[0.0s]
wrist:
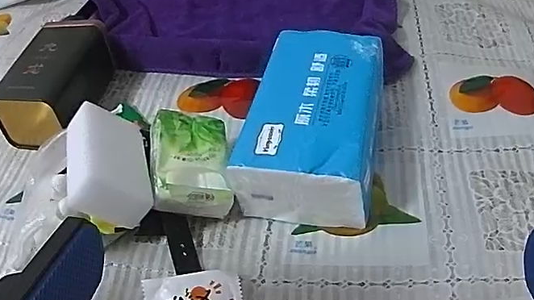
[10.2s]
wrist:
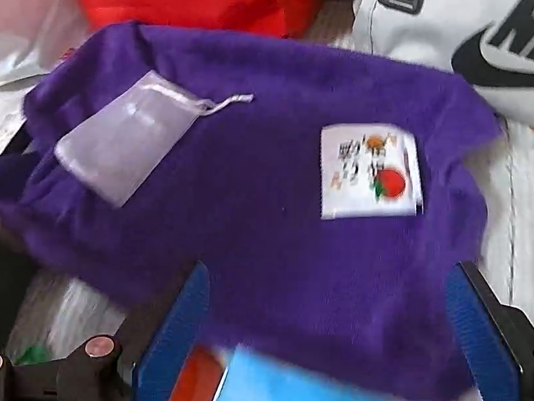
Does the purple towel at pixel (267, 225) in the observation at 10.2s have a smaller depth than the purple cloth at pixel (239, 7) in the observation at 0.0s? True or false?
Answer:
true
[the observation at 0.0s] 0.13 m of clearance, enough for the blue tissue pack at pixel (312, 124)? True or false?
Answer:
true
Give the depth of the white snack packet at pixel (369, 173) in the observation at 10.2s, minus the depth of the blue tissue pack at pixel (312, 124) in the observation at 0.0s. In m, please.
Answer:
-0.077 m
